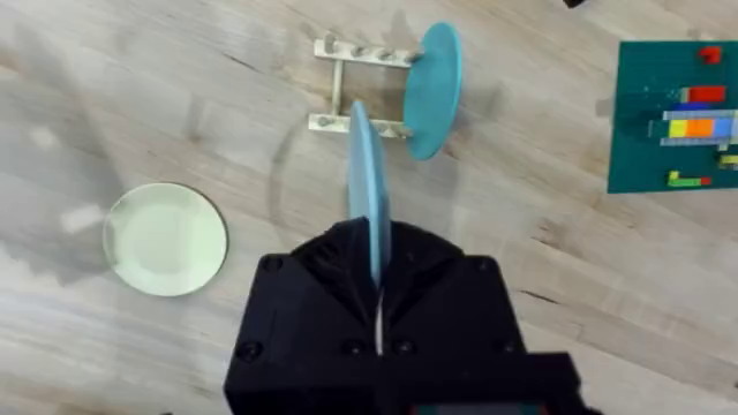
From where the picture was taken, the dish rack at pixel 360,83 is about 41.5 cm away.
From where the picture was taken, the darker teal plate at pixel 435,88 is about 34.7 cm away.
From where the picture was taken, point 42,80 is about 38.2 cm away.
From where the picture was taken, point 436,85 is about 34.5 cm away.
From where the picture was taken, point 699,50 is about 44.6 cm away.
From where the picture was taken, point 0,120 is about 38.4 cm away.
